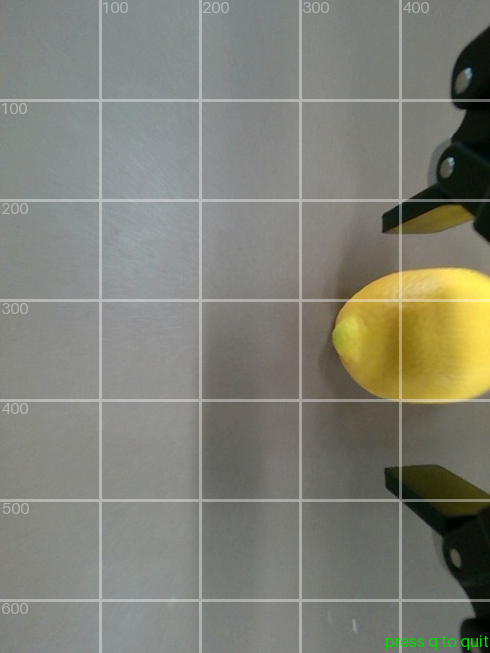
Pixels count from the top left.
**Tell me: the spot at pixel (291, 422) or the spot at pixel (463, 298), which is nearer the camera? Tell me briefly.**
Should be the spot at pixel (463, 298).

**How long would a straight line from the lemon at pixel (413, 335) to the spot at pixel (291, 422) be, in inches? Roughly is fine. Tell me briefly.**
Best guess: 3 inches.

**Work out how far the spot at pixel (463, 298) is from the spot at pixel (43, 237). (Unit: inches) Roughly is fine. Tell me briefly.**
Around 7 inches, point to point.

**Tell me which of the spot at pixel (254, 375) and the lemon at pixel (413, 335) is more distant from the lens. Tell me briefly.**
The spot at pixel (254, 375).

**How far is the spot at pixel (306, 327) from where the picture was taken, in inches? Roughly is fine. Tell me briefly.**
It's 8 inches away.

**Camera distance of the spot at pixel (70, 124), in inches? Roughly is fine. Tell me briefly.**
Around 7 inches.

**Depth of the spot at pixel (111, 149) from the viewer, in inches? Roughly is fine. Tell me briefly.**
Looks like 7 inches.

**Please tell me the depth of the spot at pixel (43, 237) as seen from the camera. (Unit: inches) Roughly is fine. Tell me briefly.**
The camera is 7 inches from the spot at pixel (43, 237).

